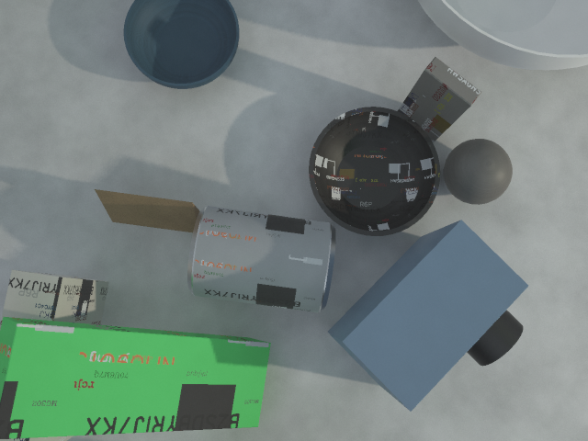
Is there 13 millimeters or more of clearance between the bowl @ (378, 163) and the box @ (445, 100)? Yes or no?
no
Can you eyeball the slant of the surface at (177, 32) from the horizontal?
0 deg
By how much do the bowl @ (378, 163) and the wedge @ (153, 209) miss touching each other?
97 millimeters
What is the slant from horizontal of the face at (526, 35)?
34 deg
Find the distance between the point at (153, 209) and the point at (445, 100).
248 millimeters
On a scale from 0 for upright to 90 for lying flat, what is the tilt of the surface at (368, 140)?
51 deg
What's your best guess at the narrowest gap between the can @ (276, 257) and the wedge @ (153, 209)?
5 millimeters
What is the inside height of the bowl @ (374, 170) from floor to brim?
29 millimeters
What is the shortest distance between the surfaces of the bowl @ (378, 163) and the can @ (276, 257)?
4 millimeters
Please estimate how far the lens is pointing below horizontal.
82 deg
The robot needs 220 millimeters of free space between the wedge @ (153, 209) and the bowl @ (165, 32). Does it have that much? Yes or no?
no
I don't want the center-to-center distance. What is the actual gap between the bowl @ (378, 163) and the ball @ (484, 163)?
5 millimeters
